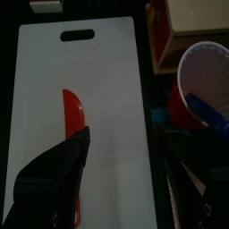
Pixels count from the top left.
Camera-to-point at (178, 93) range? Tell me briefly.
20.0 centimeters or so.
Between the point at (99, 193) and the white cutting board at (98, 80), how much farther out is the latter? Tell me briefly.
It's 5.1 centimeters deeper.
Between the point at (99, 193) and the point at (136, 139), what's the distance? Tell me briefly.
Just about 10.2 centimeters.
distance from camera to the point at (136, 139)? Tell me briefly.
Depth: 27.6 centimeters.
